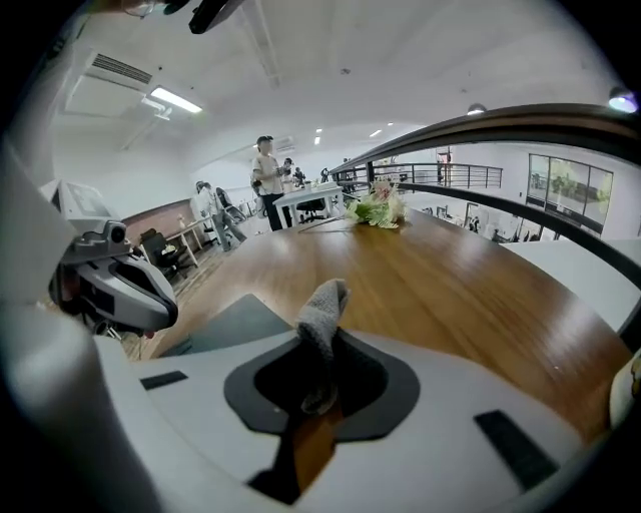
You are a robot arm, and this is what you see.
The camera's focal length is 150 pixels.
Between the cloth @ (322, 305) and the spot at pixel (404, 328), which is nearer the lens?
the cloth @ (322, 305)
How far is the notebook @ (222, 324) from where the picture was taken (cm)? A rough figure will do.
approximately 15 centimeters
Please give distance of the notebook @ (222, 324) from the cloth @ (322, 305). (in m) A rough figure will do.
approximately 0.13 meters
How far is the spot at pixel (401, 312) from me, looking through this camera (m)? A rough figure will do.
approximately 0.14 meters
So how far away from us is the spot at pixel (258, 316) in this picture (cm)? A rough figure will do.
approximately 15 centimeters
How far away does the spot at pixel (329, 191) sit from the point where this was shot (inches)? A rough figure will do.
approximately 63 inches
